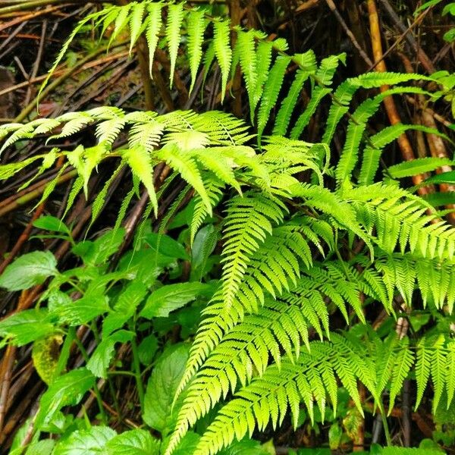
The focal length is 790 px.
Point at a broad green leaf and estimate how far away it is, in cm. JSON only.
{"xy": [164, 389], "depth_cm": 90.4}
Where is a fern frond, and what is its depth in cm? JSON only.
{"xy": [246, 236], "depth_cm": 75.5}
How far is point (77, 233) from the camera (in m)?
1.177
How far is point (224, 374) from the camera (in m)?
0.728
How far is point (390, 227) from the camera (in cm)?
79.7
